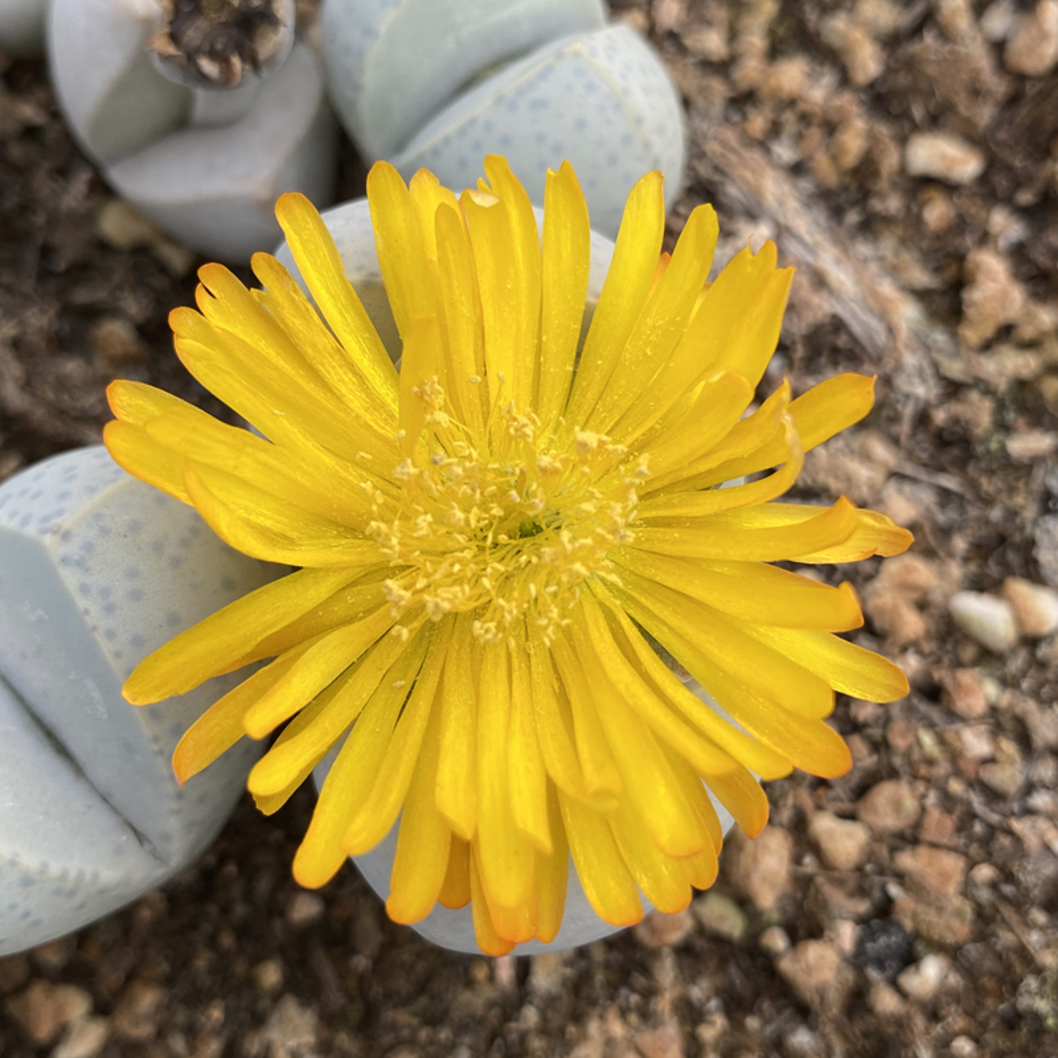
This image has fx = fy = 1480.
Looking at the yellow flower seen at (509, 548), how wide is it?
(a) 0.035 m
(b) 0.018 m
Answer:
(a) 0.035 m
